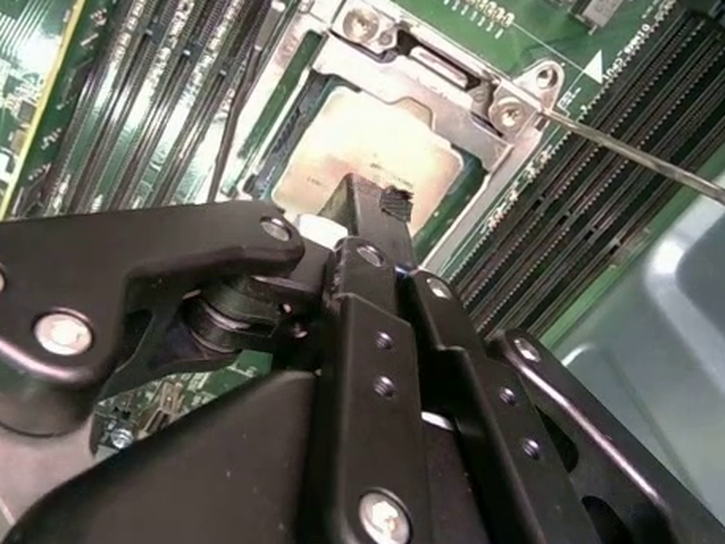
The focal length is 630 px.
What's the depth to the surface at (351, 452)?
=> It's about 7.0 cm away.
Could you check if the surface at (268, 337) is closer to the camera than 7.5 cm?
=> no
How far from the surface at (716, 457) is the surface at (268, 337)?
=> That's roughly 11.5 cm.
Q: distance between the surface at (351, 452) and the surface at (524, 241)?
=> Around 13.7 cm, point to point.
